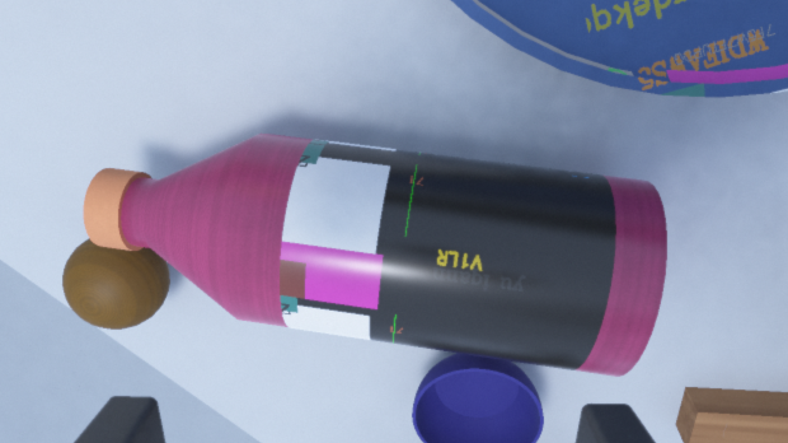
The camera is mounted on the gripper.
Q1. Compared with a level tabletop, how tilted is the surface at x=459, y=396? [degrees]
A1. 0°

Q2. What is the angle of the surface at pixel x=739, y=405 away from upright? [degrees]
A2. 0°

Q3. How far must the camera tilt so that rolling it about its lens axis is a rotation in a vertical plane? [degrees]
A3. 64°

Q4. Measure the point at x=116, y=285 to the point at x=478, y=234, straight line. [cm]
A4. 14.9 cm

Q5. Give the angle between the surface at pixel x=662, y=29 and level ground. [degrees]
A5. 26°

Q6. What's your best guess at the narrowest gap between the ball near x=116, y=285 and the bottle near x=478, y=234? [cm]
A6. 0.9 cm

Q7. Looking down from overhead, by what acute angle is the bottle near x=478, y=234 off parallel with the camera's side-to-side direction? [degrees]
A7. 5°

